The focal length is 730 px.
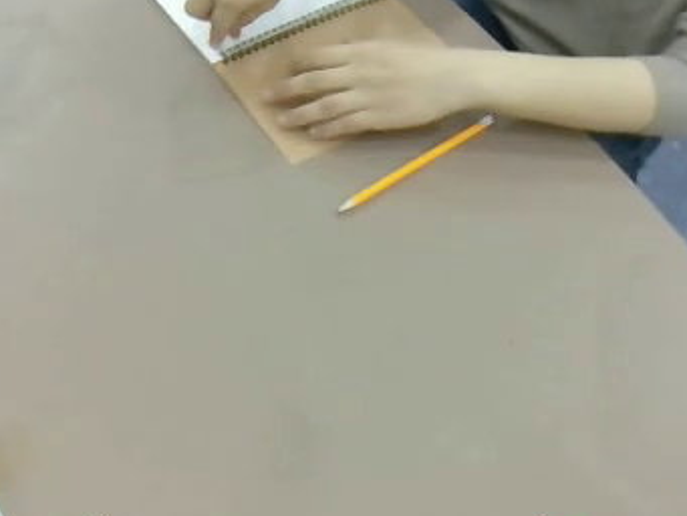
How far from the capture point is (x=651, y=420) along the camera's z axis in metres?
0.532

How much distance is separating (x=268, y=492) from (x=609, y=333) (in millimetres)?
298

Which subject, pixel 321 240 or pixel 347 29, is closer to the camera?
pixel 321 240

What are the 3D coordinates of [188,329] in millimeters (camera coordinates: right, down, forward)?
(-116, 53, 540)

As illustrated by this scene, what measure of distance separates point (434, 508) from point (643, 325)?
0.779ft

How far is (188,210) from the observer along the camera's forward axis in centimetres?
59.1

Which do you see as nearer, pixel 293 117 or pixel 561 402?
pixel 561 402

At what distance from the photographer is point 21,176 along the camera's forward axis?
1.956 feet

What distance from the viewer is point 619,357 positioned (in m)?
0.556

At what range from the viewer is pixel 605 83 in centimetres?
62.1

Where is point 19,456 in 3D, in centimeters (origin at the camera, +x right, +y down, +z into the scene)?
(-23.5, 13.9, 48.0)

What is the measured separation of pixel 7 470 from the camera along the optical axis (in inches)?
18.67

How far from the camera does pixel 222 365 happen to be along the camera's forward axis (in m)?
0.528

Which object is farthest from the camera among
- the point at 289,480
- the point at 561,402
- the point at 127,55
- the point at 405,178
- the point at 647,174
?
the point at 647,174

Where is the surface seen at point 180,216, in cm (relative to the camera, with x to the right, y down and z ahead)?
(-13.2, -3.5, 58.7)

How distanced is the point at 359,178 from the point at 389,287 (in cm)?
10.5

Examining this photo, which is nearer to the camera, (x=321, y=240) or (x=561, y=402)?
(x=561, y=402)

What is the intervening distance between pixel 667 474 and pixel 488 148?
32.0cm

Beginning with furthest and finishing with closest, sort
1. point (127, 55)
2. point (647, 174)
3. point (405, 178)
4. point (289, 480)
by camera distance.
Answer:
1. point (647, 174)
2. point (127, 55)
3. point (405, 178)
4. point (289, 480)

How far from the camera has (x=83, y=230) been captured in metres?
0.574

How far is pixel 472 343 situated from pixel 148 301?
25.1 cm

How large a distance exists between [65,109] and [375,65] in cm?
28.3

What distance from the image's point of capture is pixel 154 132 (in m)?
0.628
